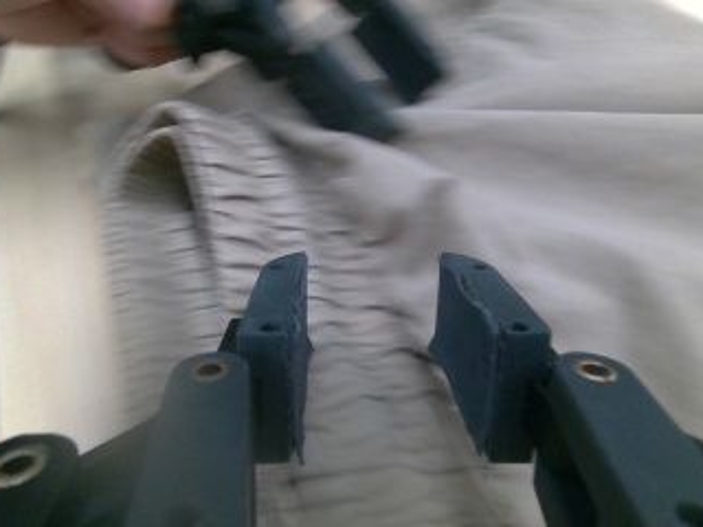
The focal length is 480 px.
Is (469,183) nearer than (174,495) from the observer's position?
No

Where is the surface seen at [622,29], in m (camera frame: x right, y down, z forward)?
(0.113, -0.098, 0.203)

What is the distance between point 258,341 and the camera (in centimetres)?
7.1

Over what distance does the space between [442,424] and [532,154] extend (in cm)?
11.2

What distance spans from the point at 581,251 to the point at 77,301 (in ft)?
0.60

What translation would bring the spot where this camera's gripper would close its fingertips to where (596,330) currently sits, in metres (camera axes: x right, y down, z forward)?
(0.058, 0.011, 0.011)

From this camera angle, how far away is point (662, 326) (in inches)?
4.74

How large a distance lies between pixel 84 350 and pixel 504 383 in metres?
0.16

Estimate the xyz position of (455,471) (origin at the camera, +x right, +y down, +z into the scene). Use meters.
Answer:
(0.022, 0.043, 0.101)

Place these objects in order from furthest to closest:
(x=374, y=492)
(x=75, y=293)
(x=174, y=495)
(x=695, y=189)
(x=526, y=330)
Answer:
(x=75, y=293), (x=695, y=189), (x=374, y=492), (x=526, y=330), (x=174, y=495)

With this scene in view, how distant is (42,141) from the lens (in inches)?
9.64

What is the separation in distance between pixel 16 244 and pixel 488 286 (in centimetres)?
21.2

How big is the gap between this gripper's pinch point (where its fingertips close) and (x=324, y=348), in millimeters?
29

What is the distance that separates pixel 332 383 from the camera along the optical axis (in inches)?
4.78

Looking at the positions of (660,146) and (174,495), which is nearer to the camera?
(174,495)

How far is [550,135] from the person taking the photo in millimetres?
178

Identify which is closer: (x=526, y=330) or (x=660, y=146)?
(x=526, y=330)

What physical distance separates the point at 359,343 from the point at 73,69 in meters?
0.27

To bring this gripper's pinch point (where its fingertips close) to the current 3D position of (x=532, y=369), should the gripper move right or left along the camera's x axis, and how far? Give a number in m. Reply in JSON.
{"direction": "right", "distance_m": 0.023}

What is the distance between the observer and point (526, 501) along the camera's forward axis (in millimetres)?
99

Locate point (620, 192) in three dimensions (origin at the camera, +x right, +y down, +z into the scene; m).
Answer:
(0.090, -0.024, 0.163)

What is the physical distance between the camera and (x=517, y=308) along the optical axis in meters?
0.08

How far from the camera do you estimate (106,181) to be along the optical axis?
0.728ft

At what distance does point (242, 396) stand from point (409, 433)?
2.22 inches

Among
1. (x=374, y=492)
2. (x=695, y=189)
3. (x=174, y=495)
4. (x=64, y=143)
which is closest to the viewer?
(x=174, y=495)

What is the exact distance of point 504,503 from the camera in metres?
0.10

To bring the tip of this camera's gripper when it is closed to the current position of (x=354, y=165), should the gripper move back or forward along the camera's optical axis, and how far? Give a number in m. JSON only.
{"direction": "forward", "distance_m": 0.061}
